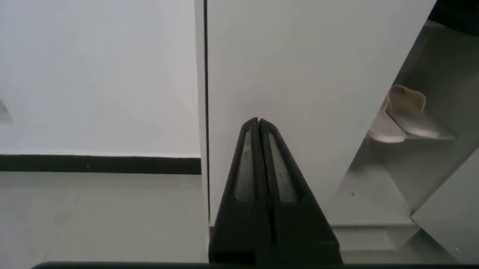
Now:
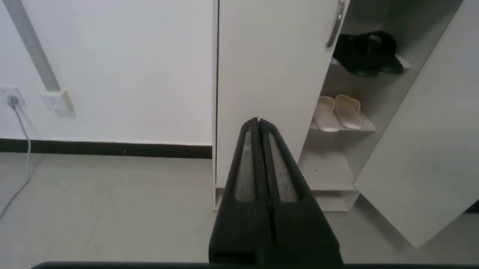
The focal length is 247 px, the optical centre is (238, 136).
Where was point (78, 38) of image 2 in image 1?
out of view
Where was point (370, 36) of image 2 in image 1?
out of view
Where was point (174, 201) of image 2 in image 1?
[150, 239]
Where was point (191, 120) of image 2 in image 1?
[174, 124]
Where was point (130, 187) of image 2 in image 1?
[89, 219]
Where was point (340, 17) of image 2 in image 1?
out of view
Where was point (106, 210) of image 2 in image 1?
[49, 256]
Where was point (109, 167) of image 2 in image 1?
[63, 189]
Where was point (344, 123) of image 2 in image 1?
[409, 129]
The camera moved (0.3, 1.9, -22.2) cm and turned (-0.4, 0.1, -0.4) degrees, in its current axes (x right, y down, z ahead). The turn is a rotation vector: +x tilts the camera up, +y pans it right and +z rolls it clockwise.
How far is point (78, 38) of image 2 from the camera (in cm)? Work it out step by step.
In image 1: out of view, so can't triangulate
Depth by eye: about 60.9 cm
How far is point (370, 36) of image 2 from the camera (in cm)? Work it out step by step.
In image 1: out of view, so can't triangulate
Depth by eye: about 52.5 cm
